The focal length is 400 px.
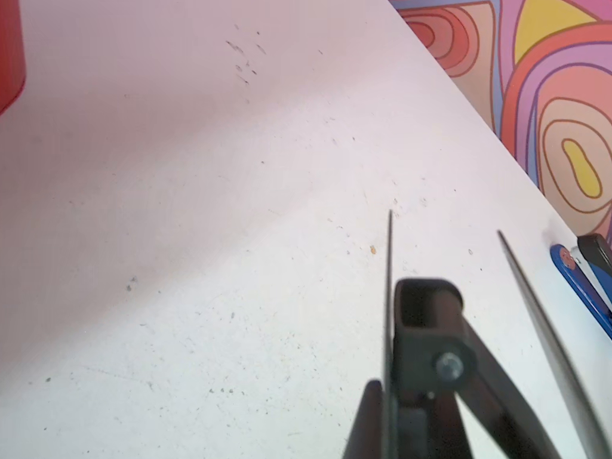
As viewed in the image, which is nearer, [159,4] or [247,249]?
[247,249]

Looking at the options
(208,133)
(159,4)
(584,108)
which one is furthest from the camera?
(584,108)

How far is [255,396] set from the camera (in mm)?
276

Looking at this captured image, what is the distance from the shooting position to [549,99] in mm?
512

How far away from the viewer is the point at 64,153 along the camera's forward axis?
292mm

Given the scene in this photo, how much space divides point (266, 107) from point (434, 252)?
209mm

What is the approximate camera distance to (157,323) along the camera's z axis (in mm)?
273

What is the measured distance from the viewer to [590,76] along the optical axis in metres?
0.46

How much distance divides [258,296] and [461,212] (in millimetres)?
253

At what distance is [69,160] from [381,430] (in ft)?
0.91

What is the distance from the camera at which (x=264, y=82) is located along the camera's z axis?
39.1 cm

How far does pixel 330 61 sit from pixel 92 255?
301 millimetres

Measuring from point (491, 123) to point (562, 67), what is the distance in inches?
5.37

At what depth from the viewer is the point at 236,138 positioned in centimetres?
35.1

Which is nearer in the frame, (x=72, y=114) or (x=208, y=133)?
(x=72, y=114)

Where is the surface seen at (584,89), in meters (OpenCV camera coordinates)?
(0.383, -0.179, 0.473)

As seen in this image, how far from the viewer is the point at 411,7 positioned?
0.61m

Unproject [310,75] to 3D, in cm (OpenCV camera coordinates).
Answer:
(0.7, -15.5, 42.2)

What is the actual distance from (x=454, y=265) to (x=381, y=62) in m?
0.26

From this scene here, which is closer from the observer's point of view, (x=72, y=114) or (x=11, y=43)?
(x=11, y=43)

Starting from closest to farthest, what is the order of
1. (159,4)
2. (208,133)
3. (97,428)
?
(97,428)
(208,133)
(159,4)

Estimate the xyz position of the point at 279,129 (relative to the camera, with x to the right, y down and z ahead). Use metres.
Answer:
(-0.021, -0.087, 0.373)

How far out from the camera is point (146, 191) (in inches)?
11.92
